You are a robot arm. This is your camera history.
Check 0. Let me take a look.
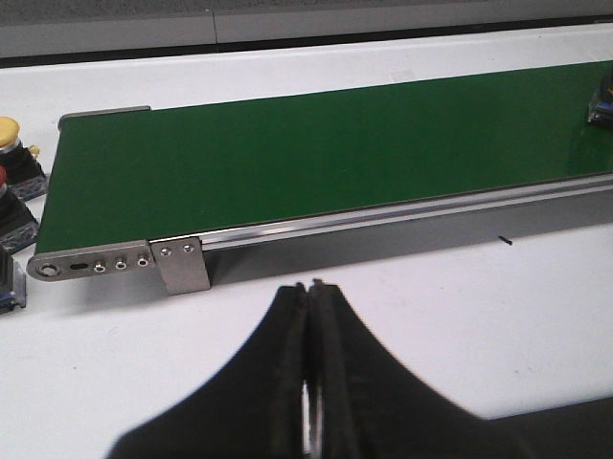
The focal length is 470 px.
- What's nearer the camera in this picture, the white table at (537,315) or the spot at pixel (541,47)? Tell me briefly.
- The white table at (537,315) sits closer.
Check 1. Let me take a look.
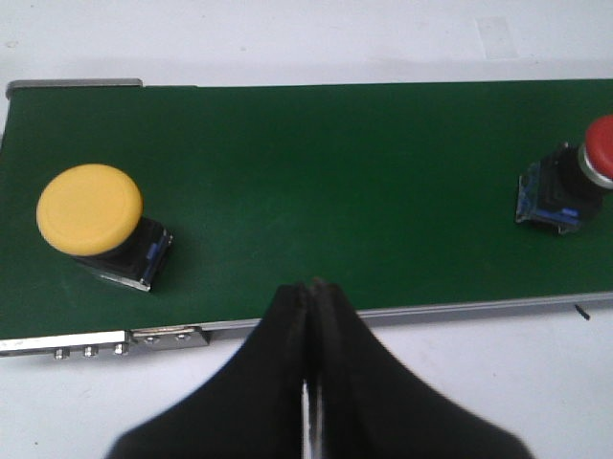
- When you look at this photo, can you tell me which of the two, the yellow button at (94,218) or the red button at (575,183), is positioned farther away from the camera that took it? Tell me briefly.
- The red button is further.
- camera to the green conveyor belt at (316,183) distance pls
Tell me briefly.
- About 28.0cm.
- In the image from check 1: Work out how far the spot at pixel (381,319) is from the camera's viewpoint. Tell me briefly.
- 32.4cm from the camera.
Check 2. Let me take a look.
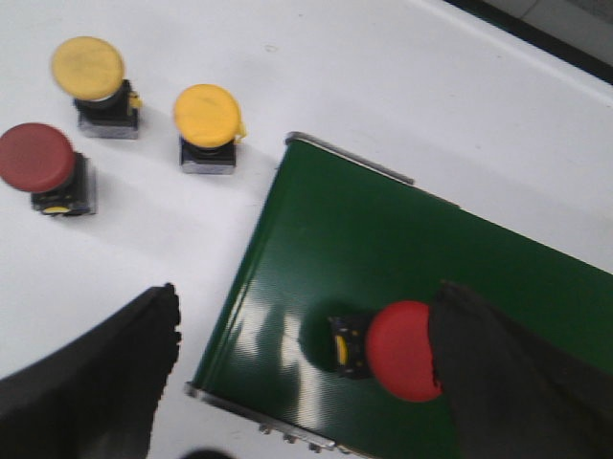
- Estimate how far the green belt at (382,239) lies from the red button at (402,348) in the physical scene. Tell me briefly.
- Around 8.2cm, point to point.
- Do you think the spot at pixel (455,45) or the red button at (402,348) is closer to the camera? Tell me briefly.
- The red button at (402,348) is nearer the lens.
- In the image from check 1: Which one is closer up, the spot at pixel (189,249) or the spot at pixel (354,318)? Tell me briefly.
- The spot at pixel (354,318), I think.
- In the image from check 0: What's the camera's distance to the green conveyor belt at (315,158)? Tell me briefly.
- I'd estimate 38.9cm.
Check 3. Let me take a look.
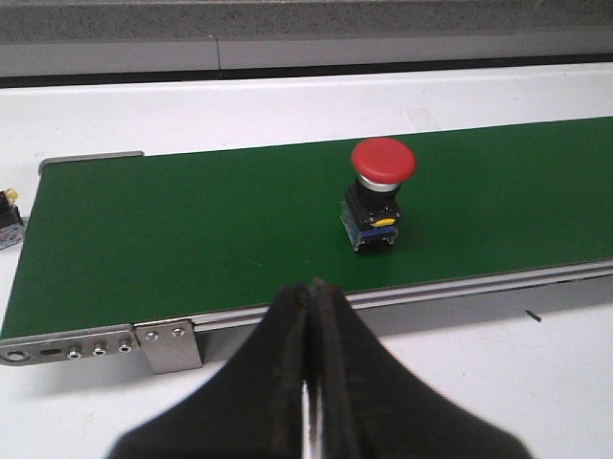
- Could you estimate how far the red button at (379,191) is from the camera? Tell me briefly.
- 28.3cm, roughly.
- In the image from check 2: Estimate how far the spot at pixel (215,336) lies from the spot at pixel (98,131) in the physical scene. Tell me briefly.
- Around 16.3cm.
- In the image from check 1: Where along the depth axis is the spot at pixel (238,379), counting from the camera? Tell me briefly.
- Looks like 7.5cm.
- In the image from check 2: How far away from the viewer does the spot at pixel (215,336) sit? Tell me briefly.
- Somewhere near 24.9cm.
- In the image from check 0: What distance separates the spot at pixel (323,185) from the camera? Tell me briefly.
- 36.8cm or so.
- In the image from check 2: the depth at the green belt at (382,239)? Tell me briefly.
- Roughly 27.6cm from the viewpoint.
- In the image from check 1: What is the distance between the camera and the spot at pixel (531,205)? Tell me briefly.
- Approximately 26.6cm.
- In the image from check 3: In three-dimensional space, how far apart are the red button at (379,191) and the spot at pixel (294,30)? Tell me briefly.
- ~32.1cm
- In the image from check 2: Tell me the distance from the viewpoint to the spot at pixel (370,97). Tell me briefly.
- Roughly 37.6cm from the viewpoint.
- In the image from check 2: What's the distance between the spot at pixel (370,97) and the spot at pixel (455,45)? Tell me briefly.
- Around 9.6cm, point to point.
